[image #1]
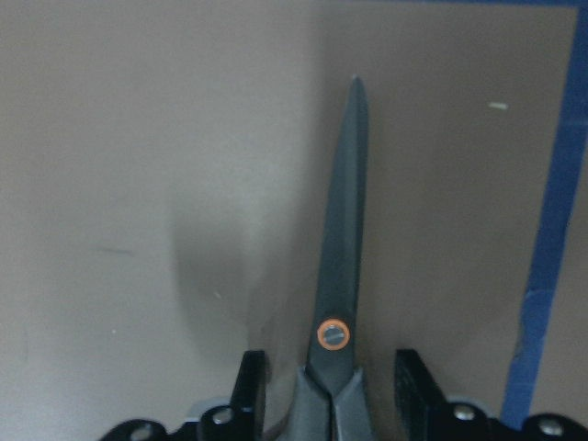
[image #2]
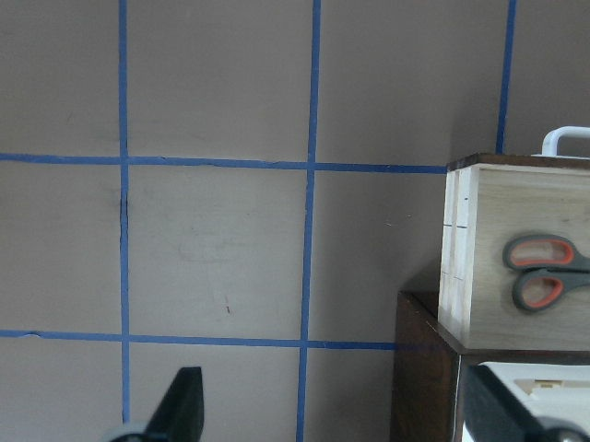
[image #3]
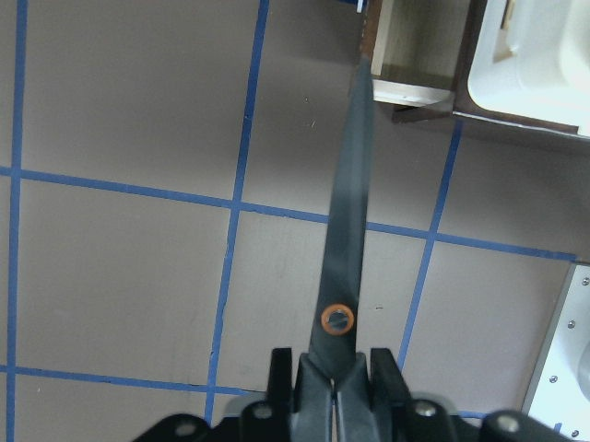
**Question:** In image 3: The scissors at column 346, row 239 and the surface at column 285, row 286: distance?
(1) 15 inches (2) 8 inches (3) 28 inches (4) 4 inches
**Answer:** 1

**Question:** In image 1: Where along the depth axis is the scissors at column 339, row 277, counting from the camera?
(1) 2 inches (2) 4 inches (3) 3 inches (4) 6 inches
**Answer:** 4

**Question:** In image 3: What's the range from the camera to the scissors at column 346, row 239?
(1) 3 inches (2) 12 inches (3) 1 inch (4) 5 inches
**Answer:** 4

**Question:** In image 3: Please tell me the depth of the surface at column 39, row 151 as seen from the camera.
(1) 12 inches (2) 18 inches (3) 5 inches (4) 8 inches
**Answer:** 2

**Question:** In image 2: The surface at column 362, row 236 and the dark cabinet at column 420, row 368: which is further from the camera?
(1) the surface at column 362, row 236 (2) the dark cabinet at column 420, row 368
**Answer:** 1

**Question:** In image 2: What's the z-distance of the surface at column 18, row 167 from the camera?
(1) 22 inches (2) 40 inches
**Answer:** 1

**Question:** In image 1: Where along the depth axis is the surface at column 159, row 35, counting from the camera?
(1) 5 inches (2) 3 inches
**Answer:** 1

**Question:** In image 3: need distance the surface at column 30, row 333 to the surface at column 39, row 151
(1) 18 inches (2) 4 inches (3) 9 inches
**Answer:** 3

